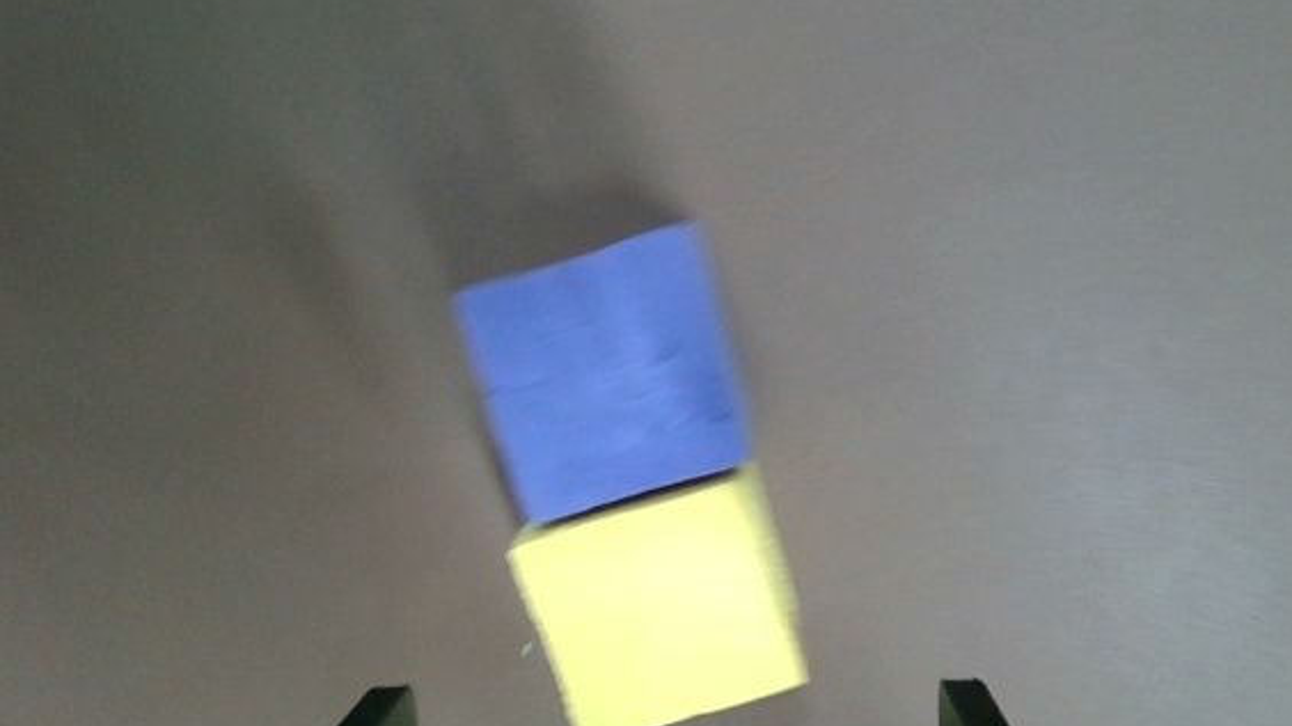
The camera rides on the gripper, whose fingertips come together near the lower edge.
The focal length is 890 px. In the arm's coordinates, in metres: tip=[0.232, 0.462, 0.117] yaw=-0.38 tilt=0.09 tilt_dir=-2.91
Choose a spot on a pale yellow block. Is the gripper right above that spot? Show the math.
Pale yellow block: pixel (658, 596)
Spot straight below the gripper: (712, 561)
Offset right in the image ≈ -0.014 m
Offset up in the image ≈ -0.010 m
Image right, in the arm's axes = (cos(yaw), sin(yaw)) = (cos(-0.38), sin(-0.38)) = (0.929, -0.371)
Image up, in the arm's axes = (-sin(yaw), cos(yaw)) = (0.371, 0.929)
Move = offset right × image right + offset up × image up = -0.014 × (0.929, -0.371) + (-0.010) × (0.371, 0.929) = (-0.017, -0.004) m
Goal = tip + move = (0.232, 0.462) + (-0.017, -0.004) = (0.215, 0.458) m
Distance to move = √((-0.017)² + (-0.004)²) = 0.017 m
Lined up (within 0.02 m)? 0.017 < 0.02, so yes
